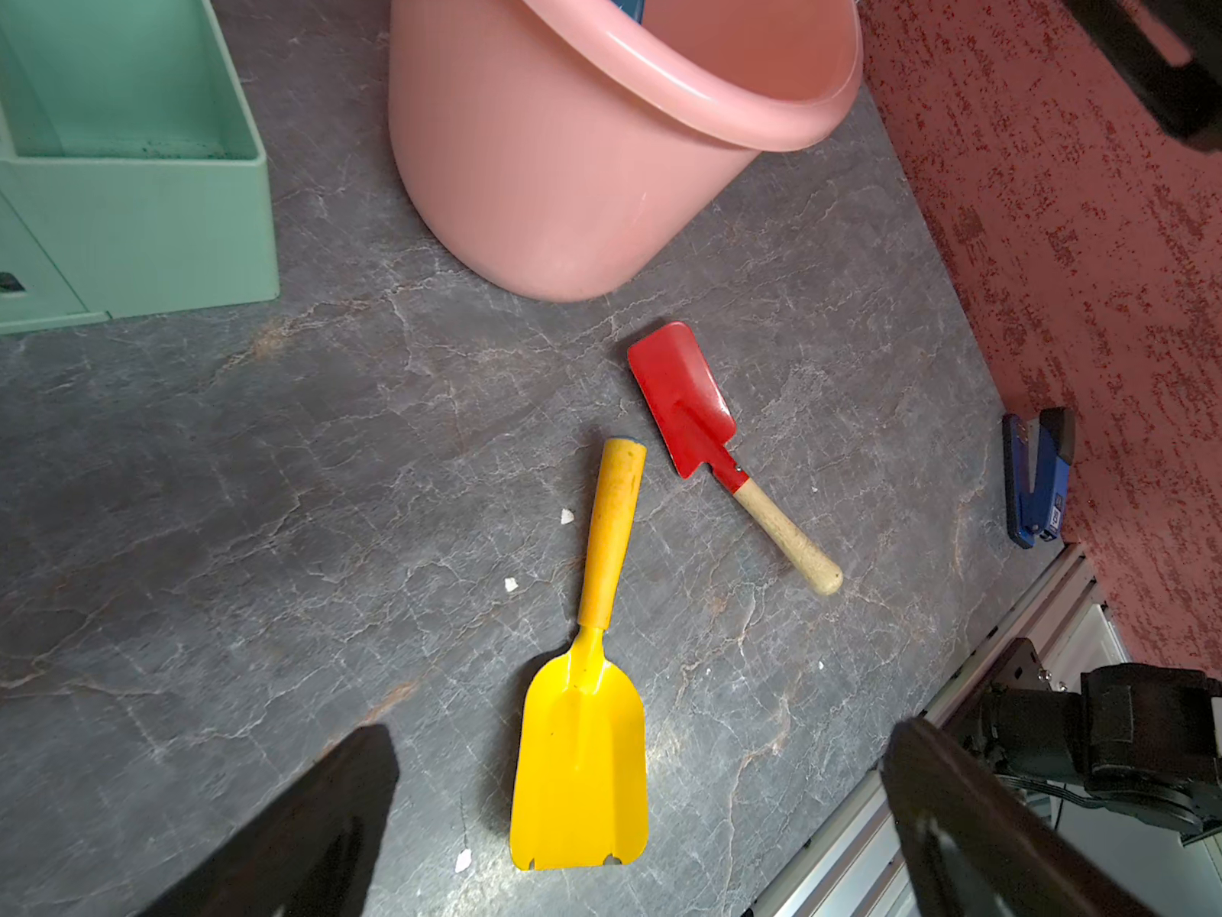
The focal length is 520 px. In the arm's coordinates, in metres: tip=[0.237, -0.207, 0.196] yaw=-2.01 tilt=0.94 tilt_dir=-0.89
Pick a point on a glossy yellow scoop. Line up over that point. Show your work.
Glossy yellow scoop: pixel (582, 746)
Where the gripper would land: (442, 692)
Error right in the image ≈ 0.071 m
Error up in the image ≈ -0.026 m
Image right, in the arm's axes = (cos(yaw), sin(yaw)) = (cos(-2.01), sin(-2.01)) = (-0.425, -0.905)
Image up, in the arm's axes = (-sin(yaw), cos(yaw)) = (0.905, -0.425)
Move = error right × image right + error up × image up = 0.071 × (-0.425, -0.905) + (-0.026) × (0.905, -0.425) = (-0.054, -0.053) m
Target = tip + move = (0.237, -0.207) + (-0.054, -0.053) = (0.183, -0.260) m
Length of the move = √((-0.054)² + (-0.053)²) = 0.076 m
Lined up before the move (within 0.02 m)? 0.076 ≥ 0.02, so no
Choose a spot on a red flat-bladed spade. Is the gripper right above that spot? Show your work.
Red flat-bladed spade: pixel (669, 364)
Where the gripper would land: (442, 692)
Error right in the image ≈ 0.126 m
Error up in the image ≈ 0.194 m
Image right, in the arm's axes = (cos(yaw), sin(yaw)) = (cos(-2.01), sin(-2.01)) = (-0.425, -0.905)
Image up, in the arm's axes = (-sin(yaw), cos(yaw)) = (0.905, -0.425)
Move = error right × image right + error up × image up = 0.126 × (-0.425, -0.905) + 0.194 × (0.905, -0.425) = (0.122, -0.196) m
Target = tip + move = (0.237, -0.207) + (0.122, -0.196) = (0.359, -0.403) m
Length of the move = √(0.122² + (-0.196)²) = 0.231 m
Lined up (within 0.02 m)? 0.231 ≥ 0.02, so no
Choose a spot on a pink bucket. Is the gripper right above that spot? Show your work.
Pink bucket: pixel (577, 125)
Where the gripper would land: (442, 692)
Error right in the image ≈ 0.000 m
Error up in the image ≈ 0.193 m
Image right, in the arm's axes = (cos(yaw), sin(yaw)) = (cos(-2.01), sin(-2.01)) = (-0.425, -0.905)
Image up, in the arm's axes = (-sin(yaw), cos(yaw)) = (0.905, -0.425)
Move = error right × image right + error up × image up = 0.000 × (-0.425, -0.905) + 0.193 × (0.905, -0.425) = (0.175, -0.082) m
Target = tip + move = (0.237, -0.207) + (0.175, -0.082) = (0.412, -0.289) m
Length of the move = √(0.175² + (-0.082)²) = 0.193 m
Lined up (within 0.02 m)? 0.193 ≥ 0.02, so no
